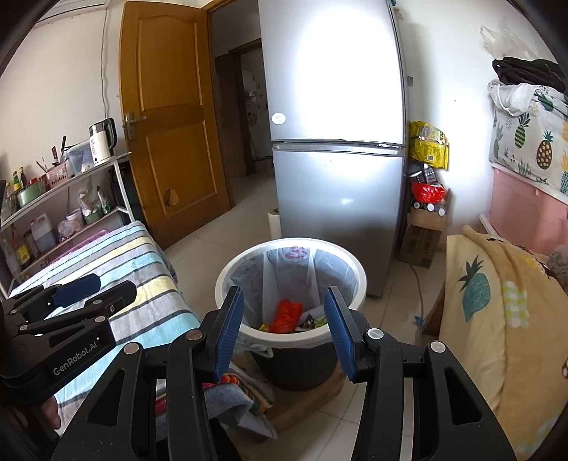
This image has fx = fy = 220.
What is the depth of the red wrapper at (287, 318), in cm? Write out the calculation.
Physical span ≈ 4.9 cm
Edges: (275, 314), (298, 322)
Span in pixels = √((298 - 275)² + (322 - 314)²) = 24 px
Distance from the camera = focal length · physical span / span in pixels = 220 · 4.9 / 24 = 44.9 cm
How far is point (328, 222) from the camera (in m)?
0.80
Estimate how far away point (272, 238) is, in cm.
122.0
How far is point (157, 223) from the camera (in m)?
1.33
